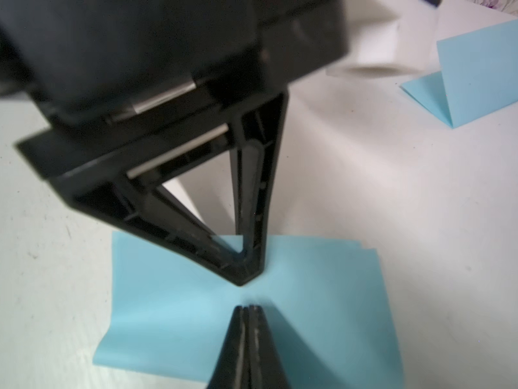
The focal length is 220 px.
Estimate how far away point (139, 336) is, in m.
0.10
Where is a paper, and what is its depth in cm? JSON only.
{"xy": [491, 72], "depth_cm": 17.5}
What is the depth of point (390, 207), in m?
0.13
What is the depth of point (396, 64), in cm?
7.9
